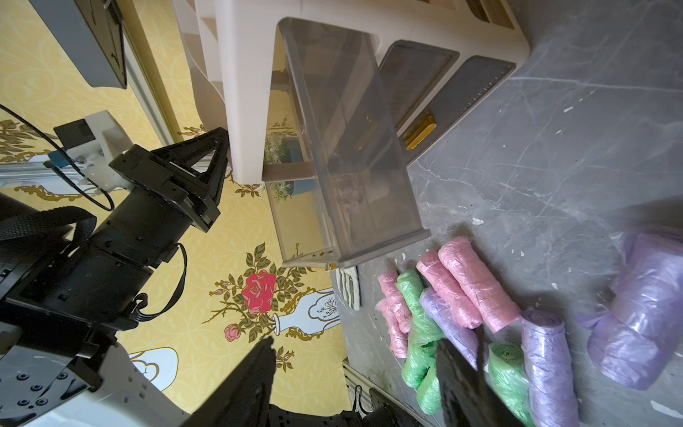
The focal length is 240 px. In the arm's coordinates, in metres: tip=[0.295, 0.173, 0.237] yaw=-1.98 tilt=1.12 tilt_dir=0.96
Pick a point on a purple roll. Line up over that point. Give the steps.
Purple roll: at (553, 404)
Where the gripper would land: (608, 246)
Error right in the image ≈ 0.004 m
Error up in the image ≈ -0.137 m
Image right, in the arm's axes = (cos(yaw), sin(yaw)) = (cos(-1.98), sin(-1.98)) = (-0.398, -0.917)
Image up, in the arm's axes = (-sin(yaw), cos(yaw)) = (0.917, -0.398)
Move = error right × image right + error up × image up = 0.004 × (-0.398, -0.917) + (-0.137) × (0.917, -0.398) = (-0.127, 0.051) m
Goal = tip + move = (0.295, 0.173) + (-0.127, 0.051) = (0.168, 0.224) m
Distance to move = √((-0.127)² + 0.051²) = 0.137 m
Already lined up (within 0.02 m)? 0.137 ≥ 0.02, so no
